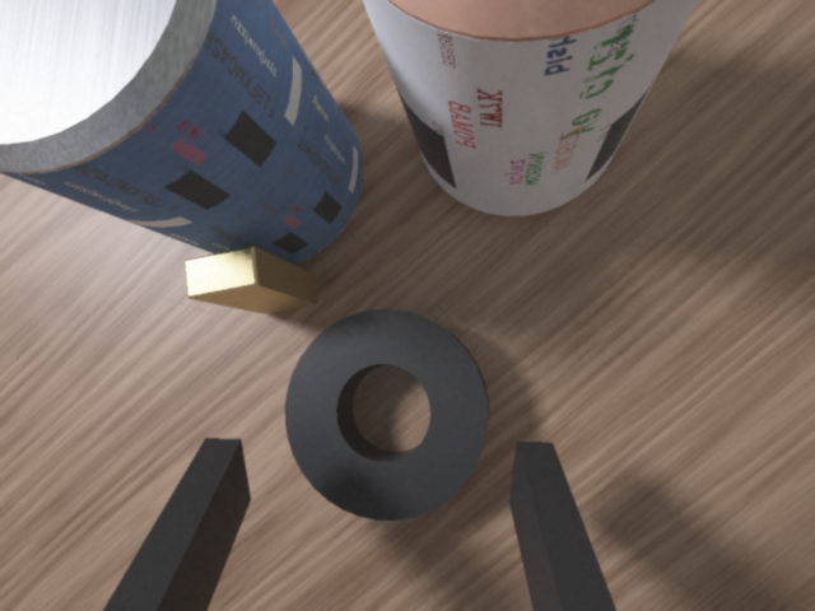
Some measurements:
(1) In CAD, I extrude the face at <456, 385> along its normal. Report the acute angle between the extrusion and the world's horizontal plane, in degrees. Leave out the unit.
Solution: 90
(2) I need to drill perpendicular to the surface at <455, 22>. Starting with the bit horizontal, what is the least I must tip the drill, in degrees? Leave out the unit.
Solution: 45
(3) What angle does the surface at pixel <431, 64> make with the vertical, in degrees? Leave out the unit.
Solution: 0
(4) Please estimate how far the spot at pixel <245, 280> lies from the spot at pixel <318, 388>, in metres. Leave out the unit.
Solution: 0.047
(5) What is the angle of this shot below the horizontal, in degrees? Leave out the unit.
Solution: 78
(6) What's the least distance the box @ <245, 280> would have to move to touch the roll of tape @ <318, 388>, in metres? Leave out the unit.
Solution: 0.014
